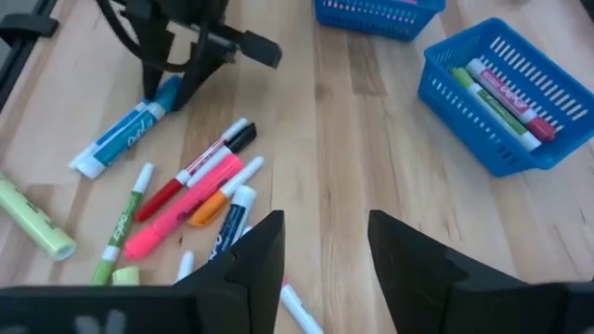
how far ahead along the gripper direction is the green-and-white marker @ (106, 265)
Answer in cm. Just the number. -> 9.7
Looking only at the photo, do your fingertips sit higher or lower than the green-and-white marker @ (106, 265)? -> higher
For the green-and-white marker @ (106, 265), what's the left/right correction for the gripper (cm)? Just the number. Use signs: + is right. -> -16.2
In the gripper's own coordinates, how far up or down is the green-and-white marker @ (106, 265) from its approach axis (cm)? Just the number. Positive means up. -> -9.8
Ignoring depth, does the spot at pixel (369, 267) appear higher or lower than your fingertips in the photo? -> lower
